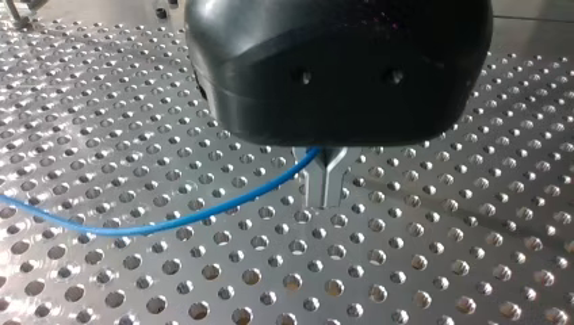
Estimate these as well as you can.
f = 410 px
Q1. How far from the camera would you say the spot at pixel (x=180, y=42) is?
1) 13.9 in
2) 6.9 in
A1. 1) 13.9 in

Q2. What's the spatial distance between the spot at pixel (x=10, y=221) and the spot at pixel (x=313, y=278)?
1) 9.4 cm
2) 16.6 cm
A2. 2) 16.6 cm

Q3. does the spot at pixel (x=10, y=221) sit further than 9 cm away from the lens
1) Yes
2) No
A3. 1) Yes

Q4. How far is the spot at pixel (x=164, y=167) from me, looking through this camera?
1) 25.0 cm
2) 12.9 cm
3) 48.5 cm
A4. 1) 25.0 cm

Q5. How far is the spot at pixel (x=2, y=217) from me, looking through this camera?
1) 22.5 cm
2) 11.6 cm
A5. 1) 22.5 cm

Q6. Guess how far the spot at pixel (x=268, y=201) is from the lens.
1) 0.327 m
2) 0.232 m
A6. 2) 0.232 m

